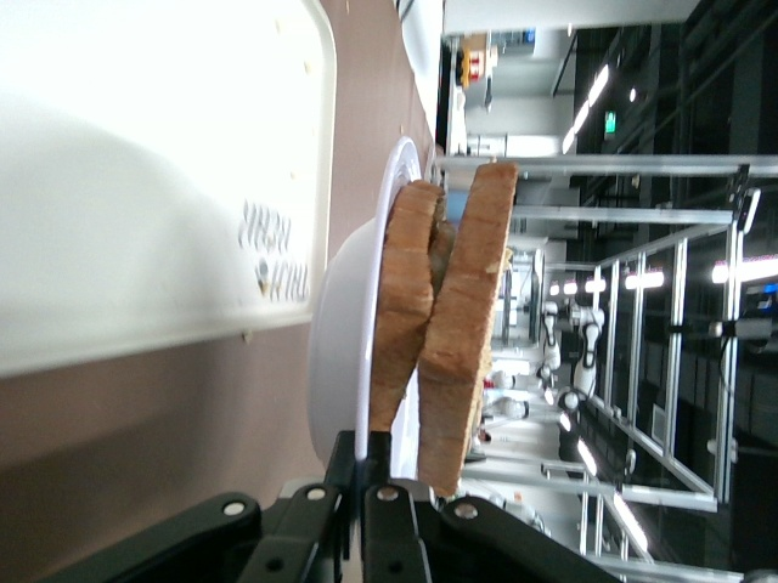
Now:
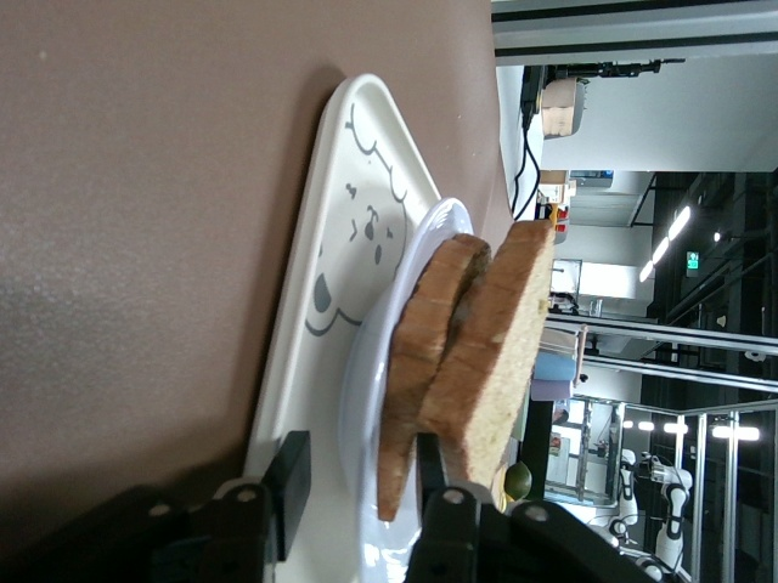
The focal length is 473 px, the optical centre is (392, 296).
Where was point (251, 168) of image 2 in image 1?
out of view
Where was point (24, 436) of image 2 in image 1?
out of view
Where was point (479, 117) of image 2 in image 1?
out of view
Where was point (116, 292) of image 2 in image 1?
out of view
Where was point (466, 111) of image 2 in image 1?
out of view
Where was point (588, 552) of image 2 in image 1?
on the gripper
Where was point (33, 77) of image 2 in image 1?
out of view
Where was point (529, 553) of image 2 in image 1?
on the gripper
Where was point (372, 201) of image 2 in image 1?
out of view
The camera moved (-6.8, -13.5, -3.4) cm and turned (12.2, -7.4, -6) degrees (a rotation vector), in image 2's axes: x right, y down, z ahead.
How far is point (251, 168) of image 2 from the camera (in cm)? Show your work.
Same point in image 1: out of view, so can't triangulate
Estimated depth ≈ 15.2 cm
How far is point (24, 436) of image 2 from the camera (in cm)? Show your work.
Same point in image 1: out of view, so can't triangulate
Estimated depth ≈ 9.3 cm
